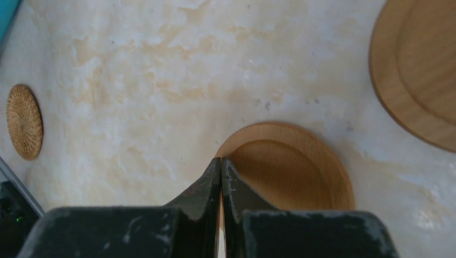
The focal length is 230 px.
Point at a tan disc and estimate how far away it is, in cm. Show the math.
Position in the image: (22, 110)
Endpoints: (19, 84), (29, 160)
Size in the image = √((29 − 19)² + (160 − 84)²) = 77 px
True size ≈ 10.6 cm
Distance = focal length × true size ÷ size in the image = 230 × 10.6 ÷ 77 = 31.7 cm
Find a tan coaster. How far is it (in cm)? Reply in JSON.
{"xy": [287, 164], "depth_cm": 13.3}
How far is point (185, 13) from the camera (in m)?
0.166
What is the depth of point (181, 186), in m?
0.184
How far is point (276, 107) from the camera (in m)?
0.138
